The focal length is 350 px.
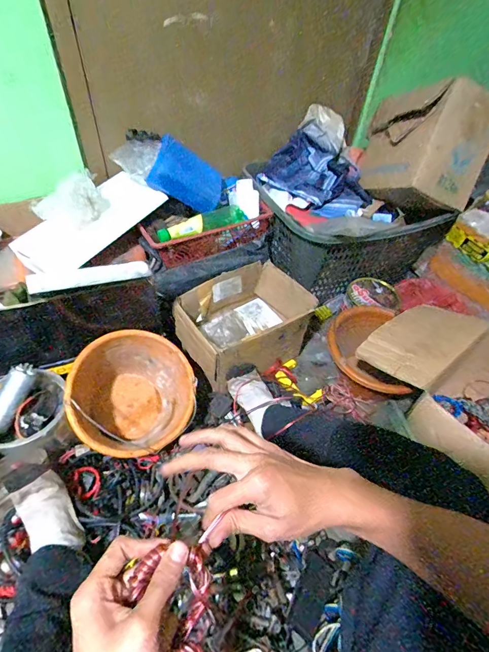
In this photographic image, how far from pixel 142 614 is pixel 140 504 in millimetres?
475

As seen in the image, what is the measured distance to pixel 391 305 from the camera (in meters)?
0.96

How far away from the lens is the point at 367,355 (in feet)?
2.59

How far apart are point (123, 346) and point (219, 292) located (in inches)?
10.91

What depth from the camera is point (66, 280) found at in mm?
623

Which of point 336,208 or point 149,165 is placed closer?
point 149,165

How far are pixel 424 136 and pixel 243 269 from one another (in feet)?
1.82

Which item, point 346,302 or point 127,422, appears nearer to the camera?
point 127,422

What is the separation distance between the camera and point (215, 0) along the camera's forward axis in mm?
809

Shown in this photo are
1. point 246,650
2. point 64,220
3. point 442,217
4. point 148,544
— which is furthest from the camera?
point 442,217

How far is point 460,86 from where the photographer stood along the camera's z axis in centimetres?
76.9

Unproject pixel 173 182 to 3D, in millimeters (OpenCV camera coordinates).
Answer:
(-173, -352, 862)

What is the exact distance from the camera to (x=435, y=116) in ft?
2.73

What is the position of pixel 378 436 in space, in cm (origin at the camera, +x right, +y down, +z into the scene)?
(27.5, 22.8, 72.5)

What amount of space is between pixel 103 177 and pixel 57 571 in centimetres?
86.5

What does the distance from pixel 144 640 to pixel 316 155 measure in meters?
1.12

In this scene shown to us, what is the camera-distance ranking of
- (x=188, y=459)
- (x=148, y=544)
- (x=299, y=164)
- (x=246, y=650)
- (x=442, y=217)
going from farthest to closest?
(x=299, y=164)
(x=442, y=217)
(x=246, y=650)
(x=188, y=459)
(x=148, y=544)

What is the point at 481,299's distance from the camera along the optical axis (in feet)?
3.44

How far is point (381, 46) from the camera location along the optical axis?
1006 millimetres

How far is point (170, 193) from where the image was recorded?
2.856ft

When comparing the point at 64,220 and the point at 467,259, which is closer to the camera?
the point at 64,220

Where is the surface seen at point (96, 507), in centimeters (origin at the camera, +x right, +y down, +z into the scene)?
(-27.2, 33.4, 64.9)

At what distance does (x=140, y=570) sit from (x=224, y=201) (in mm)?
910
